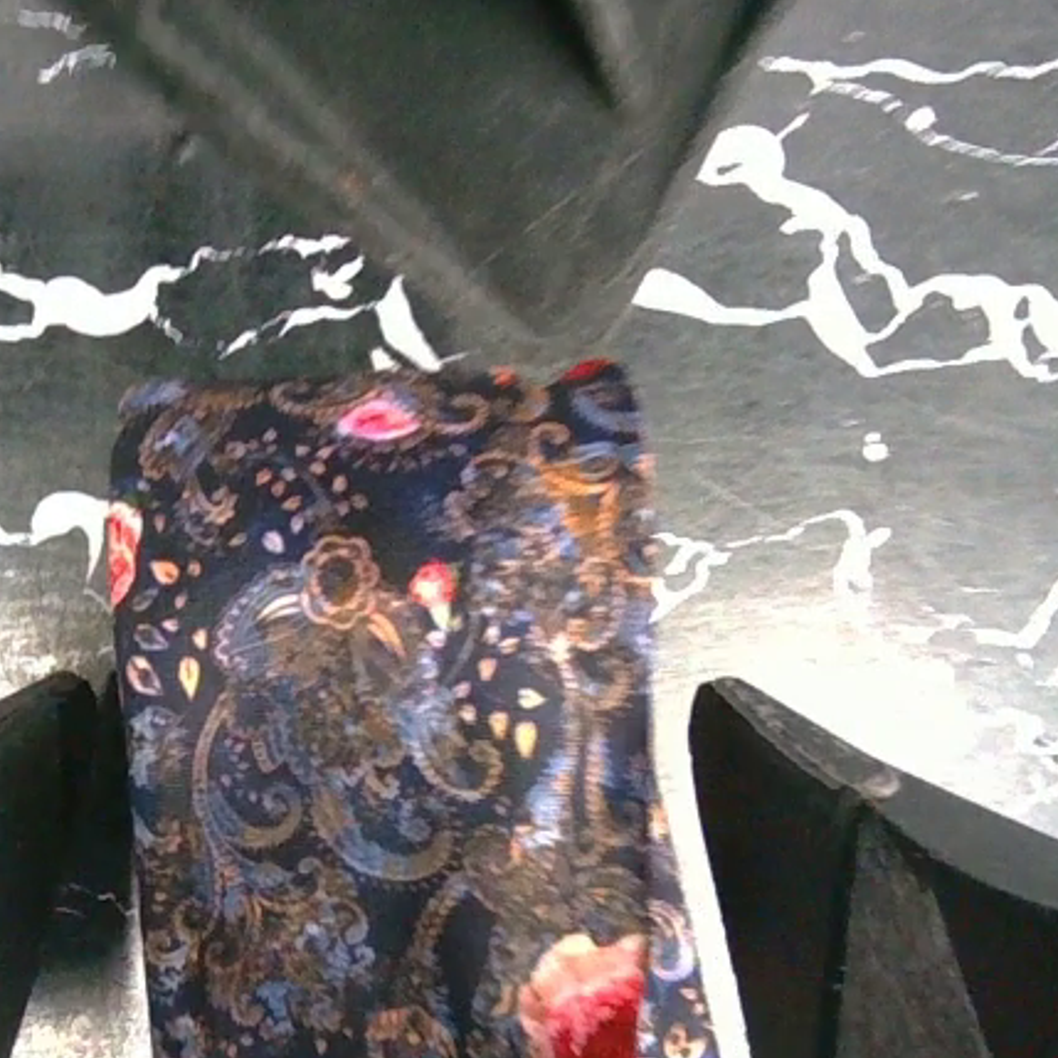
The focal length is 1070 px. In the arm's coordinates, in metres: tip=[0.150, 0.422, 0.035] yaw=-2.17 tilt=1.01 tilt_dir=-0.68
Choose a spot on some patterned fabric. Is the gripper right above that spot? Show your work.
Patterned fabric: at (422, 955)
Going straight down, the gripper lands at: (387, 699)
Gap right in the picture: about 0.002 m
Gap up in the picture: about -0.029 m
Picture right, in the arm's axes = (cos(yaw), sin(yaw)) = (cos(-2.17), sin(-2.17)) = (-0.564, -0.826)
Picture up, in the arm's axes = (-sin(yaw), cos(yaw)) = (0.826, -0.564)
Move = gap right * picture right + gap up * picture up = 0.002 * (-0.564, -0.826) + (-0.029) * (0.826, -0.564) = (-0.025, 0.015) m
New position = tip + move = (0.150, 0.422) + (-0.025, 0.015) = (0.125, 0.437) m
Distance to move = sqrt((-0.025)^2 + 0.015^2) = 0.029 m
Lined up (within 0.02 m)? 0.029 >= 0.02, so no
